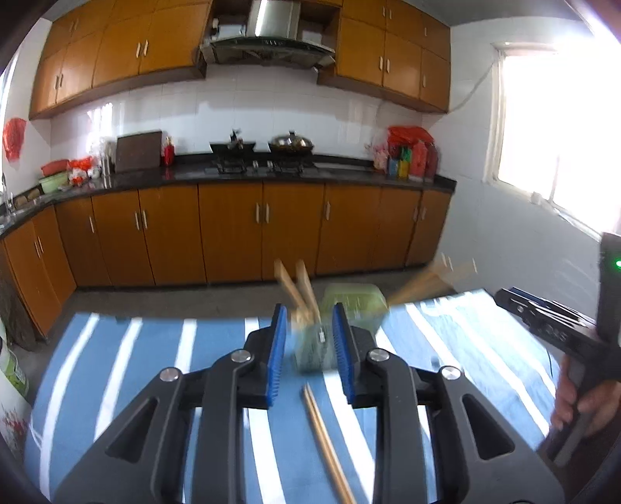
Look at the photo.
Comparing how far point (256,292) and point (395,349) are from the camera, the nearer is point (395,349).
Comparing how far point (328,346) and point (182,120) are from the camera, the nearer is point (328,346).
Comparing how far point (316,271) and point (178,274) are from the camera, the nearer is point (178,274).
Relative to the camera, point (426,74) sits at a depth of 1.4m.
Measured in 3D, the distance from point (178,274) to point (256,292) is 0.6m.
